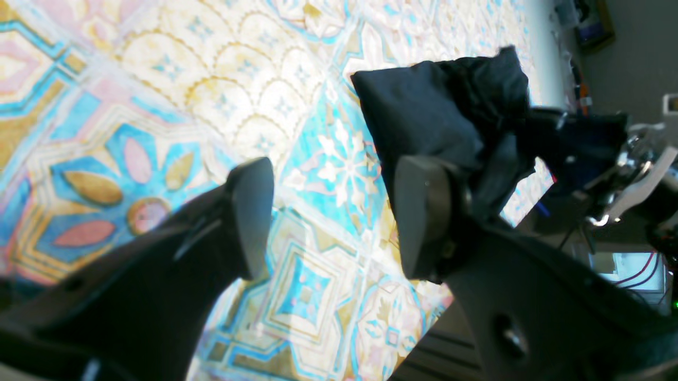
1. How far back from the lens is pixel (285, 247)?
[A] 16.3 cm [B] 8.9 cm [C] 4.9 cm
A
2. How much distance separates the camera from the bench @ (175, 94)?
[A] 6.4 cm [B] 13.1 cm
B
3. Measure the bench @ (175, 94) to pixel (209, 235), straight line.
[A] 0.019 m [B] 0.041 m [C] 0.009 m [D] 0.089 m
D
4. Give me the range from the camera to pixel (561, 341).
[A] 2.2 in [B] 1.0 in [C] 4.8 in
A
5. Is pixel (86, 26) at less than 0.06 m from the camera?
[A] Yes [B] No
B
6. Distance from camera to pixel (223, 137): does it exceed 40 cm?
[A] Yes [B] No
B
